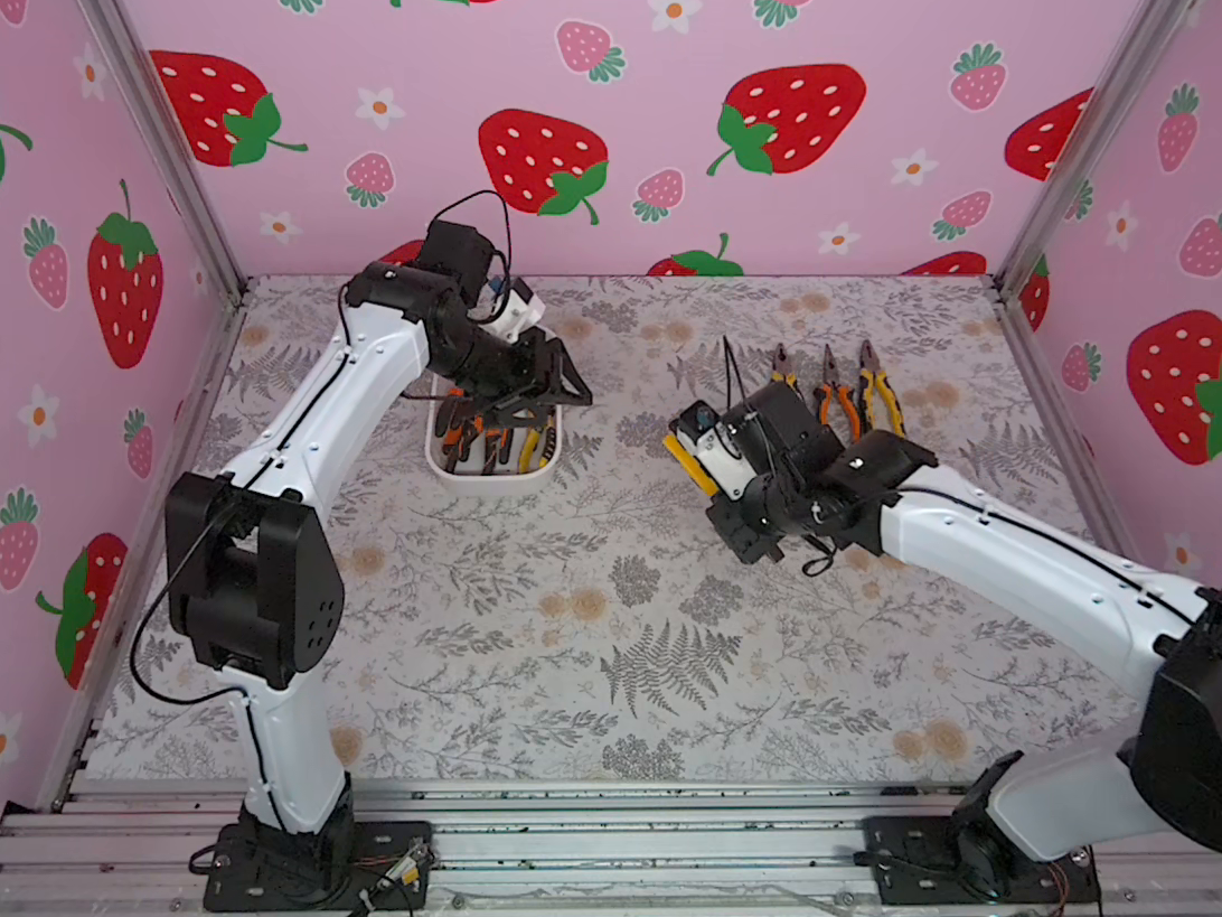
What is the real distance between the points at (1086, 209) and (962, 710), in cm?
67.8
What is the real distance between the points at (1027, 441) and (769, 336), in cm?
35.8
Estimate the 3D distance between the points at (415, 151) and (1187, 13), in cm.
92.9
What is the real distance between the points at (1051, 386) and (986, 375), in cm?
12.1
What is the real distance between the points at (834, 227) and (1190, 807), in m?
0.88
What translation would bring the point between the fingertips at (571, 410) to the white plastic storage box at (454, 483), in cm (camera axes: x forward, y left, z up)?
13.0, 14.0, -9.5
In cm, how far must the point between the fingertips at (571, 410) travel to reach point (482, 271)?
18.2
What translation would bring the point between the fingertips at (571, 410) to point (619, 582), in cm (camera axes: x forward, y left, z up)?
9.2, -5.4, -20.3
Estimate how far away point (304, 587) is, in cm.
49.5
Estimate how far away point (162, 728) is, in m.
0.83
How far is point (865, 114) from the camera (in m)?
1.06
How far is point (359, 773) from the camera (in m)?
0.81
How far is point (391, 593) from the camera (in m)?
0.93
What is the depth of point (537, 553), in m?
0.96
